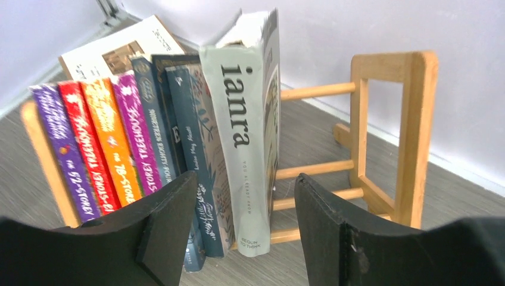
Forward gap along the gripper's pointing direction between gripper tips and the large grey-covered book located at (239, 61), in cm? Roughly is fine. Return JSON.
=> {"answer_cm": 7}
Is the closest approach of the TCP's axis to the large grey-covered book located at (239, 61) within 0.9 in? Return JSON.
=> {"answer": false}
